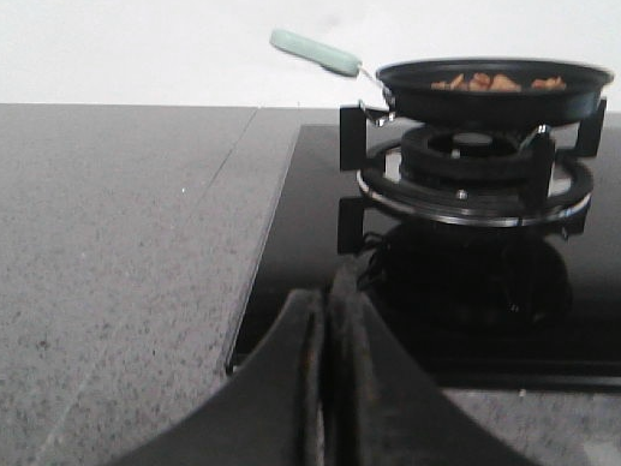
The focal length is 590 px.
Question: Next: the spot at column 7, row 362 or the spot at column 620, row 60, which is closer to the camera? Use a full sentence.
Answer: Measured from the camera, the closer of the spot at column 7, row 362 and the spot at column 620, row 60 is the spot at column 7, row 362.

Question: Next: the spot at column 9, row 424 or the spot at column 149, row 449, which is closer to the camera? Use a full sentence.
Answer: Measured from the camera, the closer of the spot at column 9, row 424 and the spot at column 149, row 449 is the spot at column 149, row 449.

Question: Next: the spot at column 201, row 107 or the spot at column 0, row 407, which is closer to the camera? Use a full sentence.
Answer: Measured from the camera, the closer of the spot at column 201, row 107 and the spot at column 0, row 407 is the spot at column 0, row 407.

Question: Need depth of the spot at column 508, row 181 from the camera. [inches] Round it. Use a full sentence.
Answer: The spot at column 508, row 181 appears at a camera distance of 16 inches.

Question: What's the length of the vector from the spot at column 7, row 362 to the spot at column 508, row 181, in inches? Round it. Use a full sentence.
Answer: A straight line from the spot at column 7, row 362 to the spot at column 508, row 181 would be 13 inches long.

